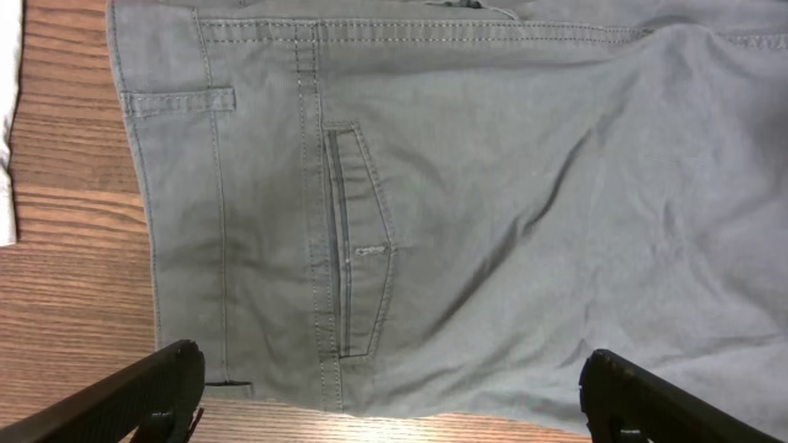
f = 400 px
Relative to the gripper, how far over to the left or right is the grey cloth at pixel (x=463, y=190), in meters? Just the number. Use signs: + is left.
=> -0.041
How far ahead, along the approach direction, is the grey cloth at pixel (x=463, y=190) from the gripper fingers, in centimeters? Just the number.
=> 15.6
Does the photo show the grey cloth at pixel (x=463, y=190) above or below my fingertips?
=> above
